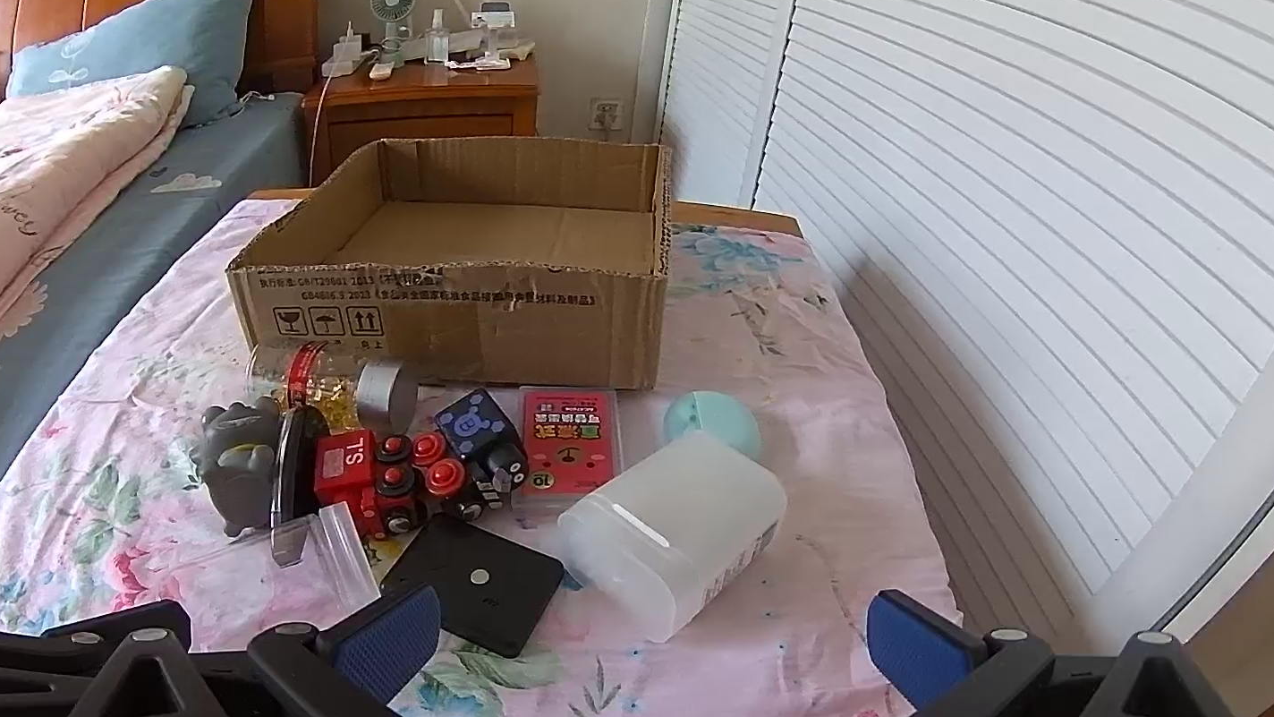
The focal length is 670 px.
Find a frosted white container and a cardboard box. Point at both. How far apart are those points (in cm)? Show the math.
Frosted white container: pixel (670, 532), depth ≈ 26.1 cm
Cardboard box: pixel (397, 273), depth ≈ 32.2 cm
Gap in the image plane ≈ 18.6 cm
Depth gap = 32.2 - 26.1 = 6.1 cm
Total distance = sqrt(gap in the image plane^2 + depth gap^2) = sqrt(18.6^2 + 6.1^2) = 19.6 cm
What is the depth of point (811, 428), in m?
0.376
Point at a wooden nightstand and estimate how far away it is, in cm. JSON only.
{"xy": [421, 99], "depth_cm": 110.7}
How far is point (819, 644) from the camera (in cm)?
27.2
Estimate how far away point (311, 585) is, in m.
0.266
